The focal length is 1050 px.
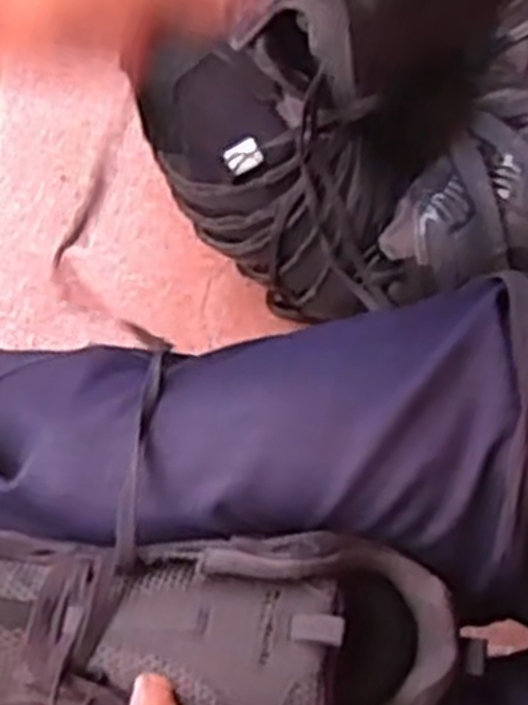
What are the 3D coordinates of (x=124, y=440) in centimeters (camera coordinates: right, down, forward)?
(-6.3, 4.0, 47.9)

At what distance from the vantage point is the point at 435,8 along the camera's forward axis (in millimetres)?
715

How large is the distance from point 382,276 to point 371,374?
0.309 meters

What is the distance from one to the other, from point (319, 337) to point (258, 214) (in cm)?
33.4

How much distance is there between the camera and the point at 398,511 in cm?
47.5

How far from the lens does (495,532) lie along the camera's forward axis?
1.538 ft

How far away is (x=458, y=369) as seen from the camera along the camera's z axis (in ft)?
1.517

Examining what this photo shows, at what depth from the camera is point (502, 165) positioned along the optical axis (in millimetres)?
792

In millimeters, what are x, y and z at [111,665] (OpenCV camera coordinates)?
(-63, 129, 438)

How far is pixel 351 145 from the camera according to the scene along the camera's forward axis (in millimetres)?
790

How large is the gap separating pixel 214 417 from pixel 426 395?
0.311 feet

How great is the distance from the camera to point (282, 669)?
0.420 metres

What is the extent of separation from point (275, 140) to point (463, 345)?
0.418m

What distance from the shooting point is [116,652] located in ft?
1.434

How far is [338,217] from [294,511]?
385mm

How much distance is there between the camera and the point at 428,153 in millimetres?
804

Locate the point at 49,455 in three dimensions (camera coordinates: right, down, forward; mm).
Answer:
(-99, 48, 492)

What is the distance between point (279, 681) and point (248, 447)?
10.0 cm
